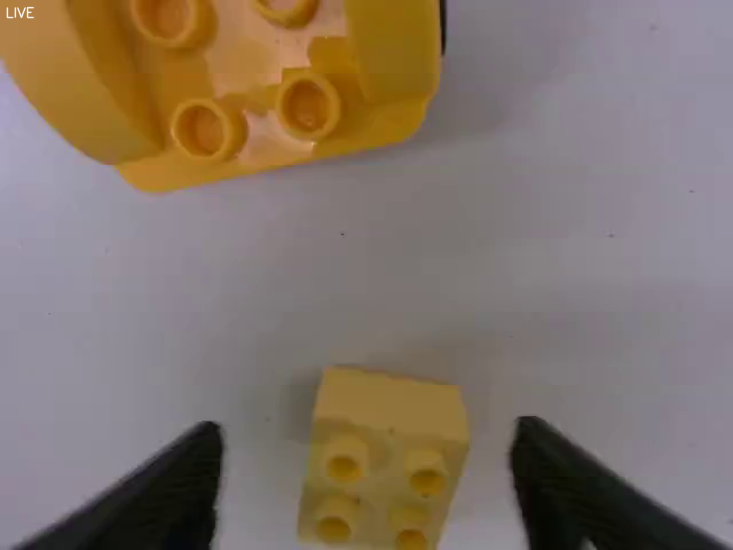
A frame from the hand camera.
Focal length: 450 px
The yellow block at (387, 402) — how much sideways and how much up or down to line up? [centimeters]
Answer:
Right 0.3 cm, up 0.8 cm
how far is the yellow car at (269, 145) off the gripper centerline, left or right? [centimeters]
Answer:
Left 1.6 cm
